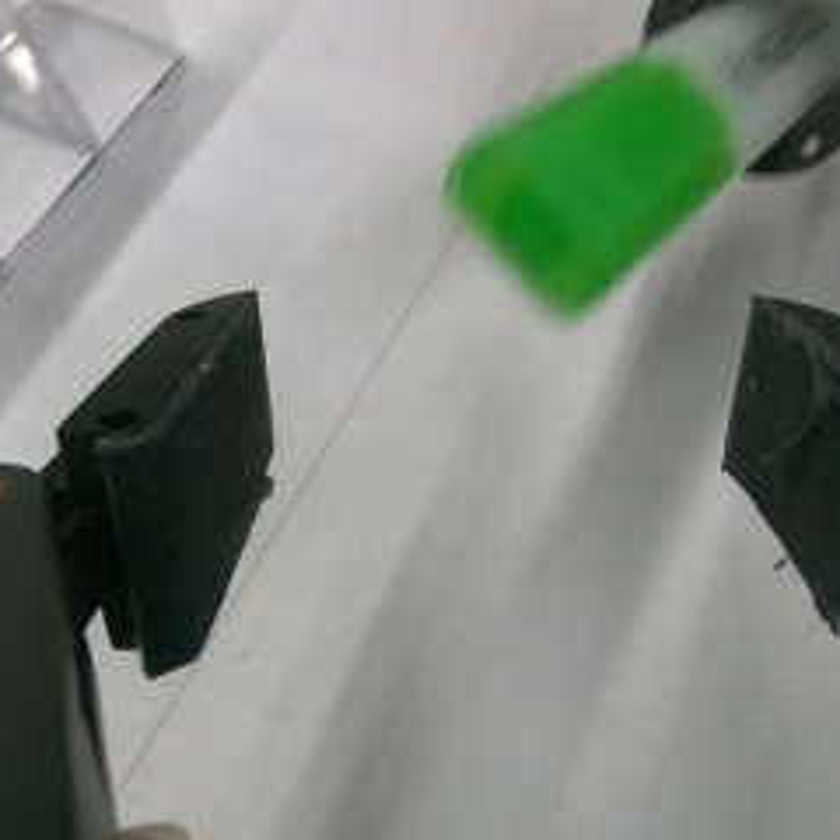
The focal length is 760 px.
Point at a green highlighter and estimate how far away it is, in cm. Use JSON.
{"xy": [589, 176], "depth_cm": 9.8}
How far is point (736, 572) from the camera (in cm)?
16.1
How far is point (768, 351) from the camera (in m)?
0.10
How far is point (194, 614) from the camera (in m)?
0.09
